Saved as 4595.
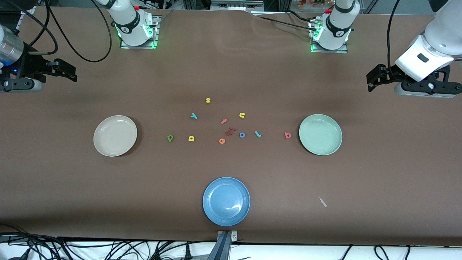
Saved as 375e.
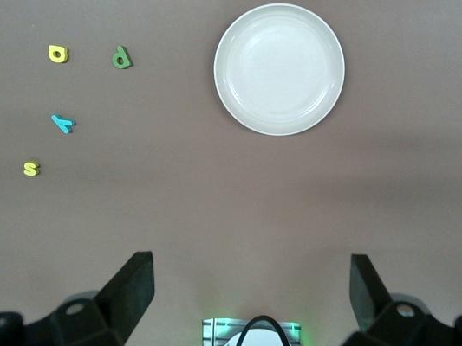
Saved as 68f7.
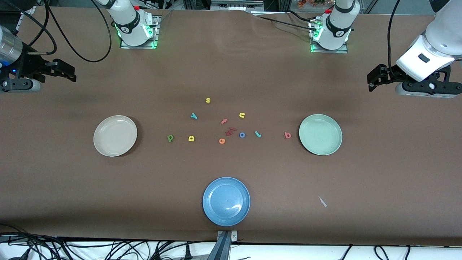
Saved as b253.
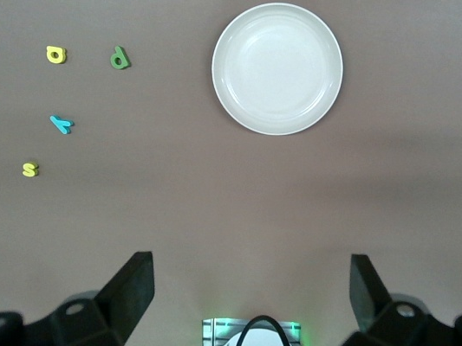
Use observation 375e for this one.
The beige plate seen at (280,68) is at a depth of 0.528 m.
